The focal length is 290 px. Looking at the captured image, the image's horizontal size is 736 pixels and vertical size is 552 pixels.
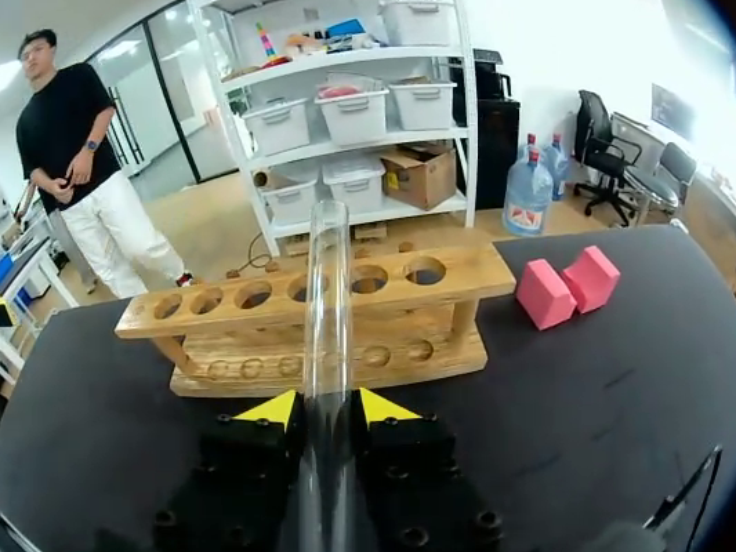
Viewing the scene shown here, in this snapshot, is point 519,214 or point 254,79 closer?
point 254,79

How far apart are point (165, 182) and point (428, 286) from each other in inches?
161.66

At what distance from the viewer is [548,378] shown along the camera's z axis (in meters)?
0.17

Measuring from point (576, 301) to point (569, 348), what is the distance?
48 millimetres

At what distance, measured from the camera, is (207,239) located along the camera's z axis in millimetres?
1915

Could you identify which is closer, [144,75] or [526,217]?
[526,217]

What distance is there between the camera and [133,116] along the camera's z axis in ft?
7.64

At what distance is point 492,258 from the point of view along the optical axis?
0.15 m

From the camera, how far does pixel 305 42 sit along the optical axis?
0.97 meters

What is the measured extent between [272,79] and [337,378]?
5.918 ft

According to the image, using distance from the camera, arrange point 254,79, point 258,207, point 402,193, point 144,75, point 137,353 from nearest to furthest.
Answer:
point 137,353, point 254,79, point 258,207, point 402,193, point 144,75

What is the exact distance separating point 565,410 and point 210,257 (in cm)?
198.5

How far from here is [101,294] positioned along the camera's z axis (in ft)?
5.28

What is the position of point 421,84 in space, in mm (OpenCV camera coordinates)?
(256, -829, 1057)

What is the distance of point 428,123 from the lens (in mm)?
1205

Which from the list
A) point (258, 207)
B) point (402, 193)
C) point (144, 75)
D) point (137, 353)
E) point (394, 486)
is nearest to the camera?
point (394, 486)

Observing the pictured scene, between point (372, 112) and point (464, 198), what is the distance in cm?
77.6

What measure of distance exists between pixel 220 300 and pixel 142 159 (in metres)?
4.13

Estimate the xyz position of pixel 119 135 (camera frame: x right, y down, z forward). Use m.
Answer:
(-3.217, -1.951, 2.472)

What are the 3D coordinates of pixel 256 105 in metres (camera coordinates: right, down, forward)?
(-0.639, -1.039, 1.443)

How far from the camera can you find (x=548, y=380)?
173 mm

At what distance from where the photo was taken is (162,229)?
220.3 cm

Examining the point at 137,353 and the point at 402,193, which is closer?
the point at 137,353
